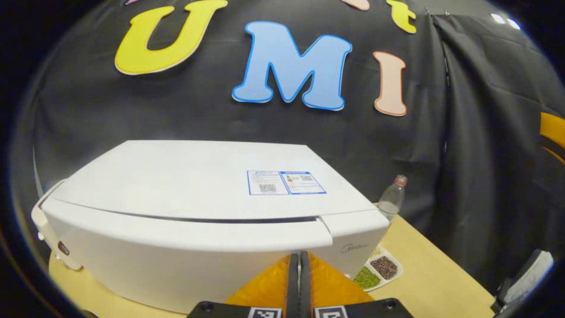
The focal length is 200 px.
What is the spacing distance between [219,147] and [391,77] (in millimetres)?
719

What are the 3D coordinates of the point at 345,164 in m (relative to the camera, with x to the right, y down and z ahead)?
(0.227, 0.021, 0.670)

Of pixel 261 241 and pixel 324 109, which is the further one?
pixel 324 109

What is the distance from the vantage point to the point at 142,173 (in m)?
0.205

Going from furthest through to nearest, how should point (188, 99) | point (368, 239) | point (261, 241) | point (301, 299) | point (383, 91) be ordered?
1. point (383, 91)
2. point (188, 99)
3. point (368, 239)
4. point (261, 241)
5. point (301, 299)

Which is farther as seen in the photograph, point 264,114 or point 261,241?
point 264,114

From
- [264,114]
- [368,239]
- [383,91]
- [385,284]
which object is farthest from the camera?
[383,91]

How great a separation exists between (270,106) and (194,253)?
0.508 meters

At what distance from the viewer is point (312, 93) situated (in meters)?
0.577

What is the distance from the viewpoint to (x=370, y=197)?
71.4 cm

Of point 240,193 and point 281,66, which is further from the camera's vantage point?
point 281,66

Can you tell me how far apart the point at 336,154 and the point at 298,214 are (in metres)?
0.515

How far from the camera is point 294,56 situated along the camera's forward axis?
1.716 feet

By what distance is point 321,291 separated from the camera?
0.263 ft

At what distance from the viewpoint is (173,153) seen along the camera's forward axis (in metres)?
0.284

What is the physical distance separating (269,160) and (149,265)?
9.35 inches

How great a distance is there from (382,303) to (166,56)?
0.651m

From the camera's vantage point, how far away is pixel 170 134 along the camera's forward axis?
0.483 m

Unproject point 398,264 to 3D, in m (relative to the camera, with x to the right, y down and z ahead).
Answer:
(0.305, 0.313, 0.362)

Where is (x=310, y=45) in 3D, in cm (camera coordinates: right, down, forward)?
(8.5, -42.6, 52.4)

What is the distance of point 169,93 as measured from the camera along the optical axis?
446 mm

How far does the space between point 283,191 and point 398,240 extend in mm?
504

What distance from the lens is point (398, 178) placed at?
0.411m
